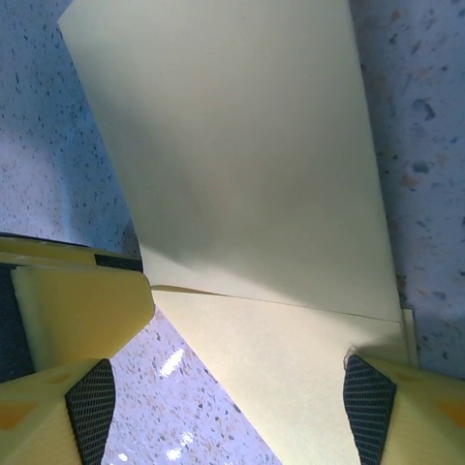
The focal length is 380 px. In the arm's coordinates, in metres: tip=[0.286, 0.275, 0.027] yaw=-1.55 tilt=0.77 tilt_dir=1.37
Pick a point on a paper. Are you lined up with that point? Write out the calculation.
Paper: pixel (242, 165)
Where the gripper would land if lowered vertically: (282, 341)
Gap right in the picture ≈ -0.014 m
Gap up in the picture ≈ 0.048 m
Picture right, in the arm's axes = (cos(yaw), sin(yaw)) = (cos(-1.55), sin(-1.55)) = (0.021, -1.000)
Picture up, in the arm's axes = (-sin(yaw), cos(yaw)) = (1.000, 0.021)
Move = gap right · picture right + gap up · picture up = -0.014 · (0.021, -1.000) + 0.048 · (1.000, 0.021) = (0.048, 0.015) m
Goal = tip + move = (0.286, 0.275) + (0.048, 0.015) = (0.334, 0.290) m
Distance to move = √(0.048² + 0.015²) = 0.050 m
Lined up (within 0.02 m)? 0.050 ≥ 0.02, so no
